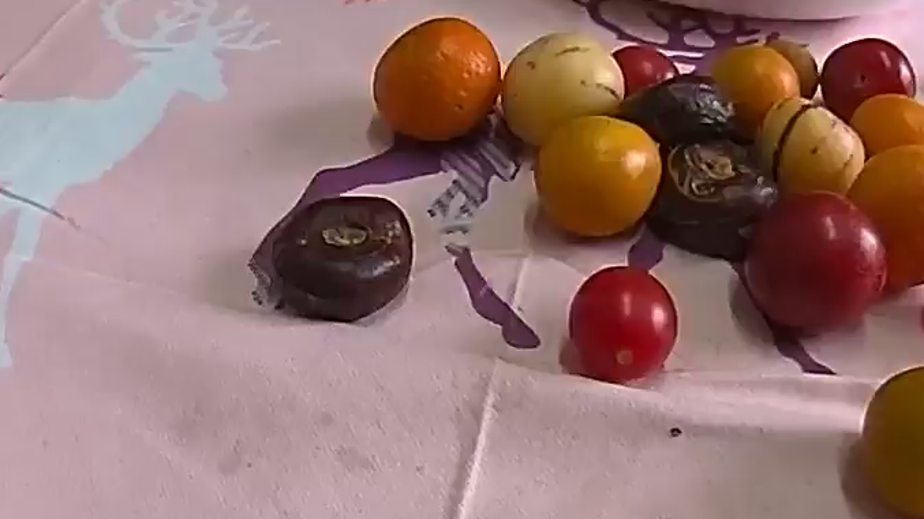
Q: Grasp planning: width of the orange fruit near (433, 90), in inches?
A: ~1.8 inches.
